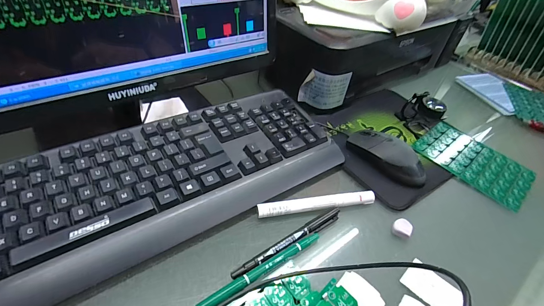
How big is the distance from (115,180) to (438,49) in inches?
26.22

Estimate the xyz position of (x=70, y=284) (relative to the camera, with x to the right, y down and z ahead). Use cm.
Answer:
(-16.8, 11.0, 24.0)

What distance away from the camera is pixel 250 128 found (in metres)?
0.382

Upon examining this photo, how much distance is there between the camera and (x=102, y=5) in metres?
0.294

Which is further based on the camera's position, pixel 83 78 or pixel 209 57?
pixel 209 57

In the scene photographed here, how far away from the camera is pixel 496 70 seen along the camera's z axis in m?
0.715

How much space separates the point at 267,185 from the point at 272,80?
10.72 inches

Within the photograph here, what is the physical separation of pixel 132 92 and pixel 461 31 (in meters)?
0.681

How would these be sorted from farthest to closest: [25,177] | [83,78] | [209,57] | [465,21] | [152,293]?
1. [465,21]
2. [209,57]
3. [83,78]
4. [25,177]
5. [152,293]

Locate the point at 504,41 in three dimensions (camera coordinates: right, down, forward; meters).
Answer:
(0.554, -0.266, 0.683)

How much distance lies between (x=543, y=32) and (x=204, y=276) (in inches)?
32.51

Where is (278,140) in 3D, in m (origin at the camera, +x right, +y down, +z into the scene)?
(0.008, -0.016, 0.375)

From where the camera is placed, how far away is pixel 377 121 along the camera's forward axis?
1.609ft

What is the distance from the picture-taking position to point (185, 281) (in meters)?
0.261

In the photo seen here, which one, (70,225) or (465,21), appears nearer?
(70,225)

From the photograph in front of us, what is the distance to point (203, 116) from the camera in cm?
38.0

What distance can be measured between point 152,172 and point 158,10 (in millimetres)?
184

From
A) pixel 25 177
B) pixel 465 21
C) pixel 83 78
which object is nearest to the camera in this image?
pixel 25 177

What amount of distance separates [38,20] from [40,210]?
178 millimetres

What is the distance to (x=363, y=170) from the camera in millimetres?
392

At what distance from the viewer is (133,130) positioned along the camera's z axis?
0.345 meters

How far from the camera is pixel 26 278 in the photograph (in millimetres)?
231
